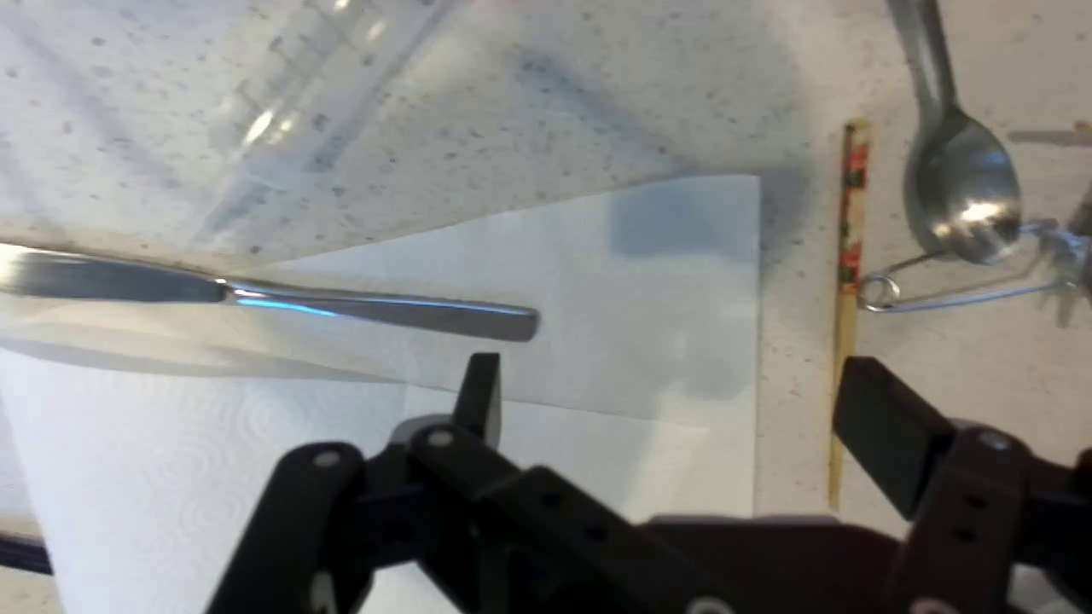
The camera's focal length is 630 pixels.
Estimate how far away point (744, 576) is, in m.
0.08
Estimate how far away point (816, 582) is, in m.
0.08
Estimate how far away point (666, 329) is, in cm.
28.6
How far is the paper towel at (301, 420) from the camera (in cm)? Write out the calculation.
Physical span ≈ 30.8 cm
Opposite edges: (25, 470), (756, 338)
Apparent span = sqrt((756 - 25)^2 + (470 - 338)^2) = 743 px
Distance = focal length * physical span / apparent span = 630 * 30.8 / 743 = 26.1 cm
